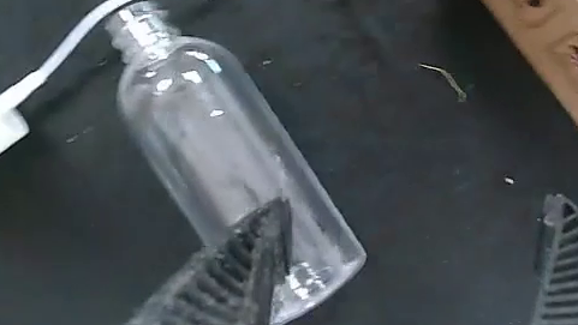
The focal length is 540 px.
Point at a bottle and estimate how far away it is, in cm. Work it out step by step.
Location: (206, 128)
Edge pixels: (125, 8), (320, 301)
Size in pixels = √((320 − 125)² + (301 − 8)²) = 352 px
Actual size ≈ 12.6 cm
Depth = focal length × actual size / size in pixels = 540 × 12.6 / 352 = 19.3 cm
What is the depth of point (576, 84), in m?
0.211
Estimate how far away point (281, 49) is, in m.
0.216
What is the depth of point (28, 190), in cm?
19.6
